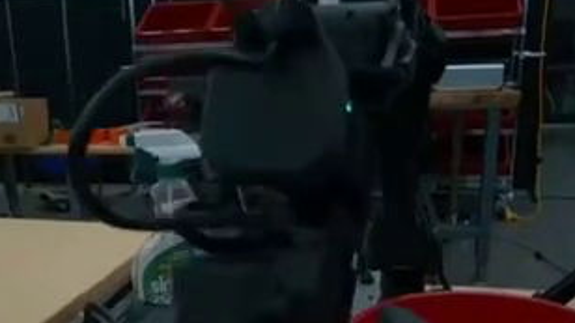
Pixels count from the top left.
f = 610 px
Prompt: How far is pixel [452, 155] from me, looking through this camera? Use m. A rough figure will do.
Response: Approx. 3.3 m

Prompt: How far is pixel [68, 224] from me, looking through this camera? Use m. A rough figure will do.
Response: Approx. 1.2 m

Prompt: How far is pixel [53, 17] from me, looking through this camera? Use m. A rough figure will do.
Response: Approx. 4.0 m

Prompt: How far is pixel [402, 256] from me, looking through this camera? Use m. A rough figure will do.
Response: Approx. 0.7 m

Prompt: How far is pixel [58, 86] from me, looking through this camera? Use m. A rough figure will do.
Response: Approx. 4.0 m

